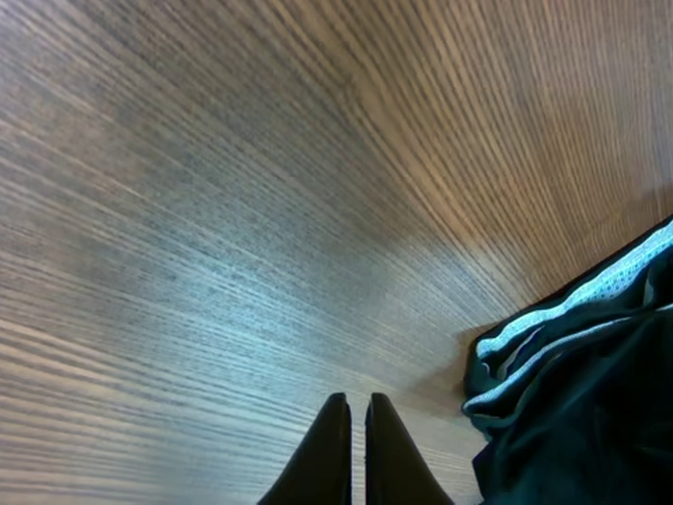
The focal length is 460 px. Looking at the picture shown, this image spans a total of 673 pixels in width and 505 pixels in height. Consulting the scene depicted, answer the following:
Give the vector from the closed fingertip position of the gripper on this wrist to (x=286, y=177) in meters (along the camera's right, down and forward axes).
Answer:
(-0.020, -0.057, 0.049)

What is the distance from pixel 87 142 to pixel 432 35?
0.315 ft

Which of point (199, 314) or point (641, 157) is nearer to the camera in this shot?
point (199, 314)

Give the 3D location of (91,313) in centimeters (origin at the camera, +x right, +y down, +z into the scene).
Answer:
(-8.1, 2.0, 15.6)

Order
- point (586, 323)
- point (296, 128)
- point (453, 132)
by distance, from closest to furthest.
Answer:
1. point (296, 128)
2. point (453, 132)
3. point (586, 323)

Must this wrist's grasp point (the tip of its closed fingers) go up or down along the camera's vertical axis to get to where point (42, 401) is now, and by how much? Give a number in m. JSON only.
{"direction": "down", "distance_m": 0.023}

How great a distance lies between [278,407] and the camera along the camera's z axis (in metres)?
0.24

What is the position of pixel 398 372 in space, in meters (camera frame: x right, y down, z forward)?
(0.038, 0.071, 0.269)

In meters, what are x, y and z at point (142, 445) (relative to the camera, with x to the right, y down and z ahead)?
(-0.094, 0.094, 0.225)

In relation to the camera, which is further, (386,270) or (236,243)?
(386,270)

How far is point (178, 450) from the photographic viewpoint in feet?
0.79

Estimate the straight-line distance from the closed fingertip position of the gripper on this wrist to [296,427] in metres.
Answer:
0.19

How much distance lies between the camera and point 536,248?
0.743 ft

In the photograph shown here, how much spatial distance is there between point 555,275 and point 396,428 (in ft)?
0.70

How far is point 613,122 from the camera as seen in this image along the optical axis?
17.9 centimetres

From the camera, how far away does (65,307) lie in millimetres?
150

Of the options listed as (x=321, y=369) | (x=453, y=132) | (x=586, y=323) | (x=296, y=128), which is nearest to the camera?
(x=296, y=128)

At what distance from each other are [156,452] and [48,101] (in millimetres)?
187

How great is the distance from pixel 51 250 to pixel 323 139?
0.278ft

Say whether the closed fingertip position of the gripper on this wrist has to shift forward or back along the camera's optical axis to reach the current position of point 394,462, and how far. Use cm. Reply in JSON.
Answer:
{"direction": "back", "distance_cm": 3.1}

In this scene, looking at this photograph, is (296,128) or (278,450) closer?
(296,128)

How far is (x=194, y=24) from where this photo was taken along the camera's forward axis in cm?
10.6

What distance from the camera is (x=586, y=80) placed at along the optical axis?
6.24 inches

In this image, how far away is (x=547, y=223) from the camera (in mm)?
214

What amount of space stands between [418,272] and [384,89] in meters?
0.09

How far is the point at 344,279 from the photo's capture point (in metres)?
0.19

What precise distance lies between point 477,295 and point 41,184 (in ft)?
0.64
